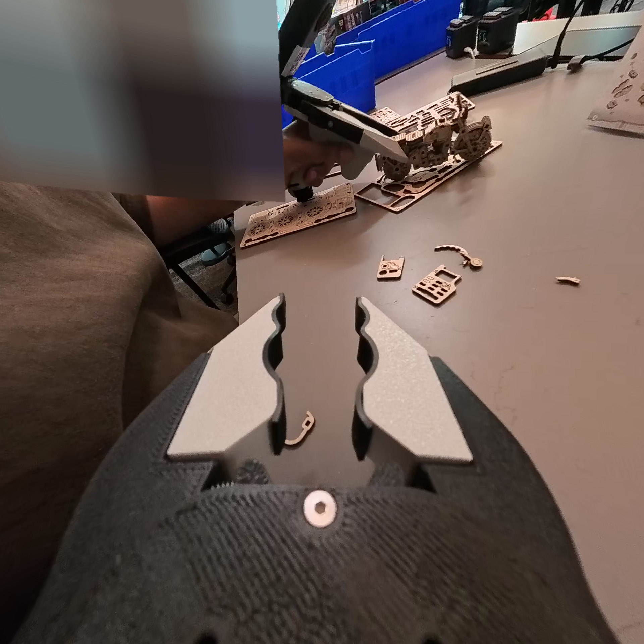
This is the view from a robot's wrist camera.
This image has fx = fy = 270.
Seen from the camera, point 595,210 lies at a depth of 8.7 in.
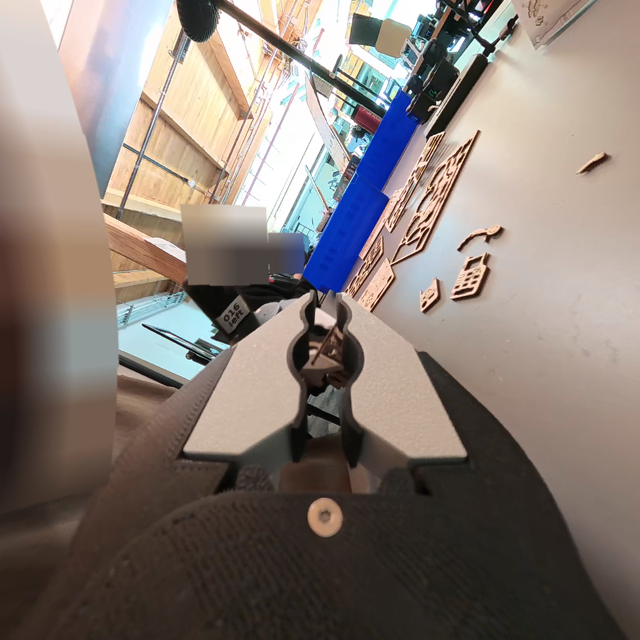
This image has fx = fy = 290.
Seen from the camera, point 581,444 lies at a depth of 3.7 in.
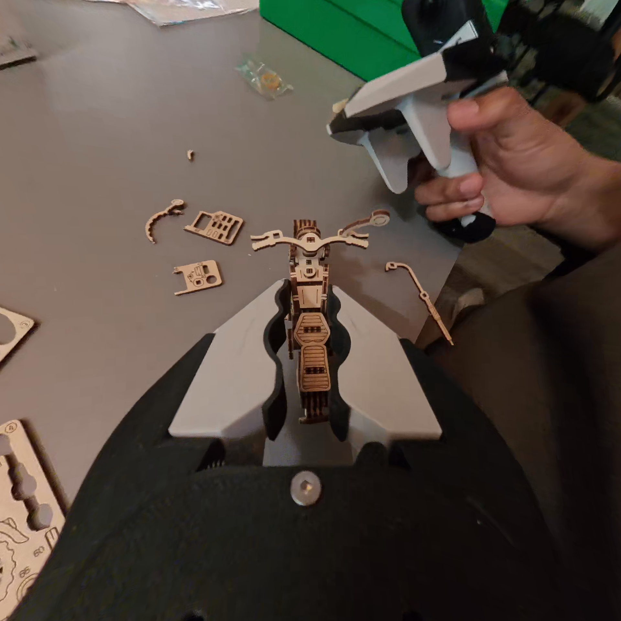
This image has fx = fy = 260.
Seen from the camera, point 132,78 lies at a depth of 10.4 in.
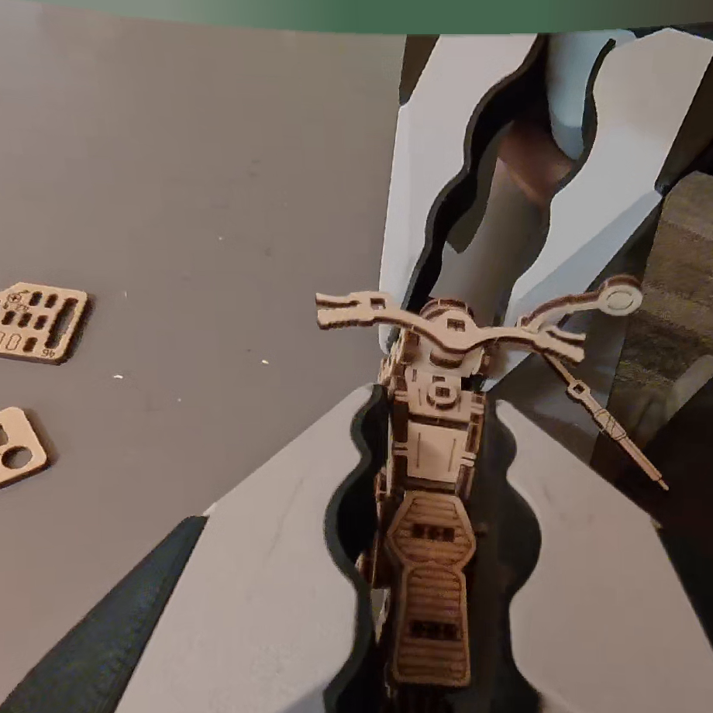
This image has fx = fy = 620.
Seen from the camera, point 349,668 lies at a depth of 2.7 in.
